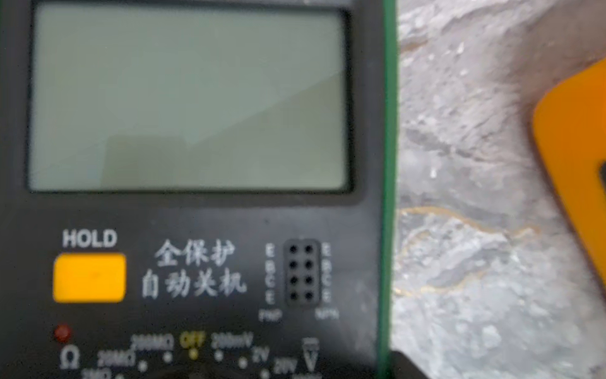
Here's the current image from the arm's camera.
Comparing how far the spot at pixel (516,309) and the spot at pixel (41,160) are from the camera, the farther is the spot at pixel (516,309).
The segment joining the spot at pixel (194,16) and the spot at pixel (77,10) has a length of 21 mm.
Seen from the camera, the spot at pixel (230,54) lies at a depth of 74 mm.
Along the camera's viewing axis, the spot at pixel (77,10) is 64 mm out.
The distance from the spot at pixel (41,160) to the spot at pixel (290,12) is 50 mm.
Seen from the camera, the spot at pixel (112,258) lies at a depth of 67 mm.
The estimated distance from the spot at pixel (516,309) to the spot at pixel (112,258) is 129 mm.
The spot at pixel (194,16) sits 71 mm from the camera.
